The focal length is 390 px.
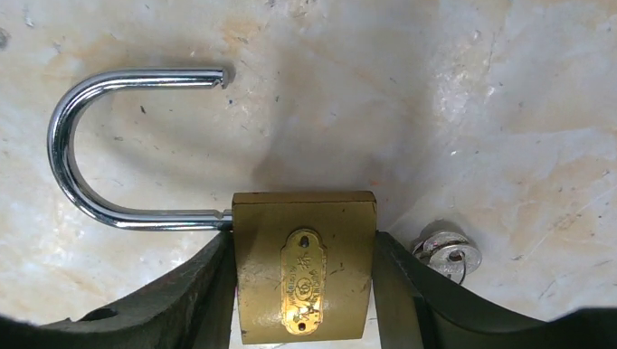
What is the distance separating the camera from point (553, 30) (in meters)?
0.114

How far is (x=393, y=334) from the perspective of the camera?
11.4 cm

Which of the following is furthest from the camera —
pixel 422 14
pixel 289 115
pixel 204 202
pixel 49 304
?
pixel 49 304

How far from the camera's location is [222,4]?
0.123 meters

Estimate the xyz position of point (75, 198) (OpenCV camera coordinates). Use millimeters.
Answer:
(-81, 8, 138)

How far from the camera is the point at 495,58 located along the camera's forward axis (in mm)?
120

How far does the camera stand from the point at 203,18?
126mm

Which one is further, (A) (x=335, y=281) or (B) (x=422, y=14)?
(A) (x=335, y=281)

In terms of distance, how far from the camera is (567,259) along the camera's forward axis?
0.487ft

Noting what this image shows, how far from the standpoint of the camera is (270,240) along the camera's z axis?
0.445ft

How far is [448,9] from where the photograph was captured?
0.379ft

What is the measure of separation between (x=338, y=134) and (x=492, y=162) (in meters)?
0.055

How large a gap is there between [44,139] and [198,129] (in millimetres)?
64

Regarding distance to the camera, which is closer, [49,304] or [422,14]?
[422,14]

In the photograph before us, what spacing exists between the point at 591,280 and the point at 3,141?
0.242m

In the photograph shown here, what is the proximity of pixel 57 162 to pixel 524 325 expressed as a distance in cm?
14.1

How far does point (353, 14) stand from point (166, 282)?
0.092m

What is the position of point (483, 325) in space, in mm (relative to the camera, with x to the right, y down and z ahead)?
(28, 24, 61)

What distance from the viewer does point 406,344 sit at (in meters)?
0.097

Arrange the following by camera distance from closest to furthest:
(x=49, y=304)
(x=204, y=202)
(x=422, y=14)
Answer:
1. (x=422, y=14)
2. (x=204, y=202)
3. (x=49, y=304)

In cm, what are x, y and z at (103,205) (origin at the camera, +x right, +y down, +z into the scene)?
(-7.2, 1.1, 14.0)

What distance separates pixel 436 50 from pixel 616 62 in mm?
54

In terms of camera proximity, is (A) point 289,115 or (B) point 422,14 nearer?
(B) point 422,14
